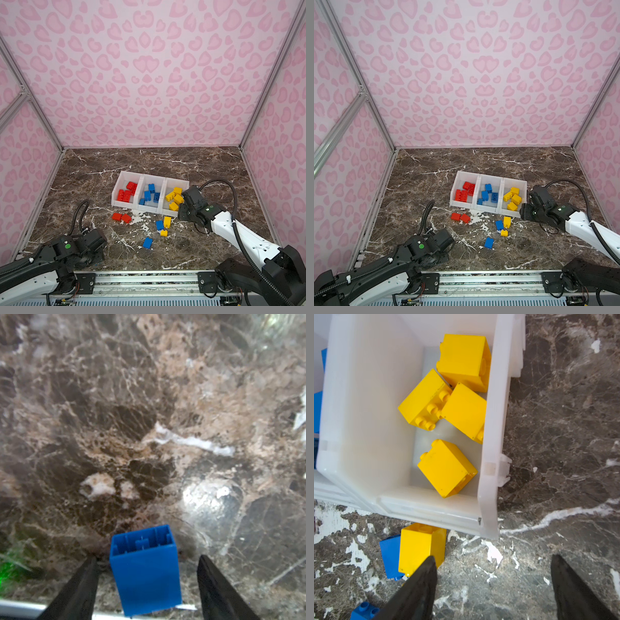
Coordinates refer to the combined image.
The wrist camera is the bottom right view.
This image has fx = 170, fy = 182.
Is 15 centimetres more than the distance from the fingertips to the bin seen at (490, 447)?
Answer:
yes
